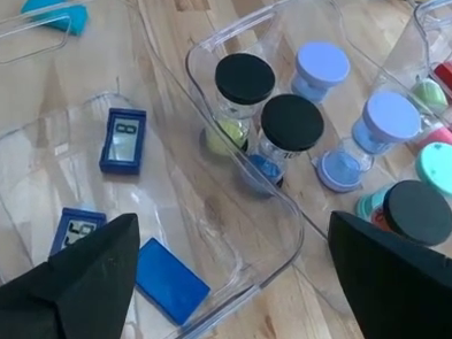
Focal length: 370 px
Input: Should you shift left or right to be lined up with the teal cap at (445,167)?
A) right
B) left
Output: A
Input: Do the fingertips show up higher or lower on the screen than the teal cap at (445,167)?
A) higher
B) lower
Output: B
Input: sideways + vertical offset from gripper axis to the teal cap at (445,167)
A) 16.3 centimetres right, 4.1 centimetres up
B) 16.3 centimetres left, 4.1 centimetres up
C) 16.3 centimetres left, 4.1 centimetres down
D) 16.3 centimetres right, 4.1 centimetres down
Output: D
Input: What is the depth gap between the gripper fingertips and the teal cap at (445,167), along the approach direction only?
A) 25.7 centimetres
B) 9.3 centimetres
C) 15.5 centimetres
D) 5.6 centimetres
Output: C
